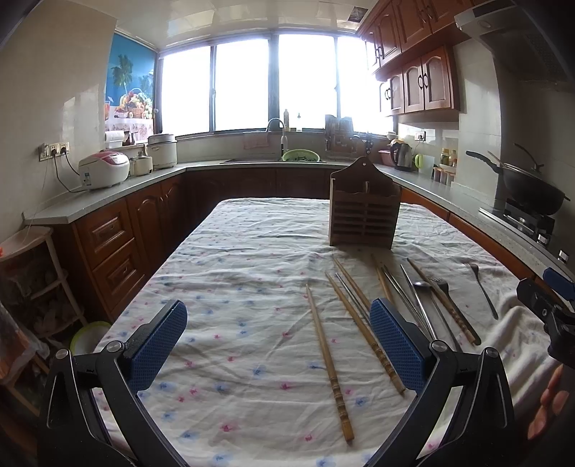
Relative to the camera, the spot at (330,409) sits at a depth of 0.152 m.
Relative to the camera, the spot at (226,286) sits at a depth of 0.332 m.
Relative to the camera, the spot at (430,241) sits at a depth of 0.459 m.
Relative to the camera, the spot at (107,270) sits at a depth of 0.805 m.
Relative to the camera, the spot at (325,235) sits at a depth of 0.506 m.
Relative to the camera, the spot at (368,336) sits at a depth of 0.230 m.
